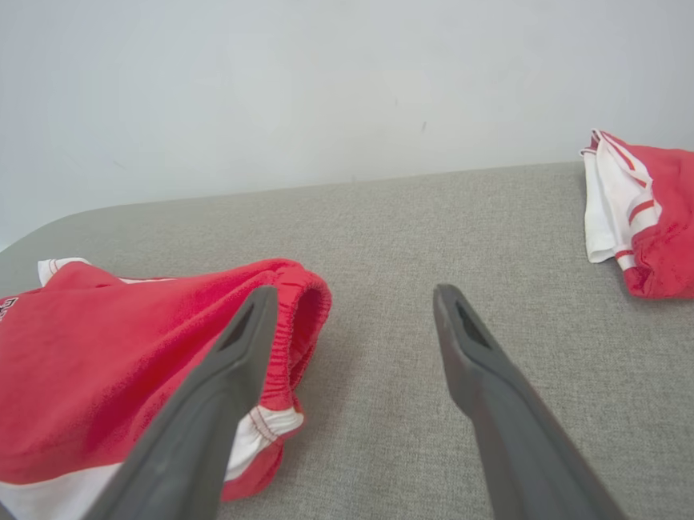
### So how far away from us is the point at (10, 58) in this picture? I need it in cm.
62.5 cm.

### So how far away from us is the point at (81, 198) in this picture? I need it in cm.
78.2 cm.

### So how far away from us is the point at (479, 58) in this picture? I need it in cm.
42.3 cm.

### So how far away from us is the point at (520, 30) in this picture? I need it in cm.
39.3 cm.

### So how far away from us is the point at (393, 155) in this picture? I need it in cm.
52.8 cm.

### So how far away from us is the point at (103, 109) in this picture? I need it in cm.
62.9 cm.

